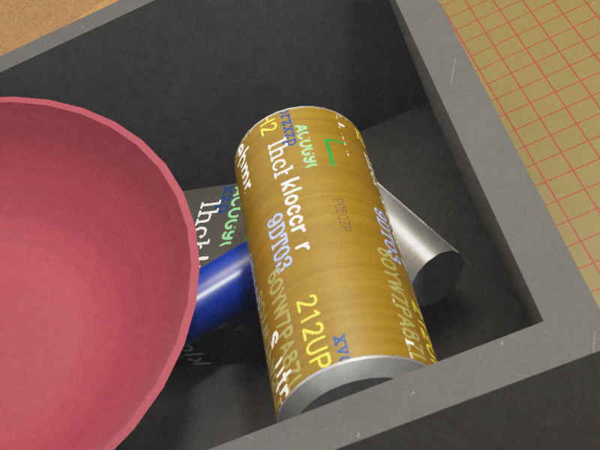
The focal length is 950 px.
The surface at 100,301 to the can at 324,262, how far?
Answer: 11.6 centimetres
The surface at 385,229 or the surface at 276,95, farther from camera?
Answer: The surface at 276,95
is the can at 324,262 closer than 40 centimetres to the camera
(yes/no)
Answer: Yes
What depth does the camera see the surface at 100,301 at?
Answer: 37.5 centimetres
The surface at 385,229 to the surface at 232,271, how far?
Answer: 8.4 centimetres
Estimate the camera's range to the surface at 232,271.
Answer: 38.5 centimetres
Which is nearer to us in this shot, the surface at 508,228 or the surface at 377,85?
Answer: The surface at 508,228
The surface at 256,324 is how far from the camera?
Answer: 40.2 centimetres
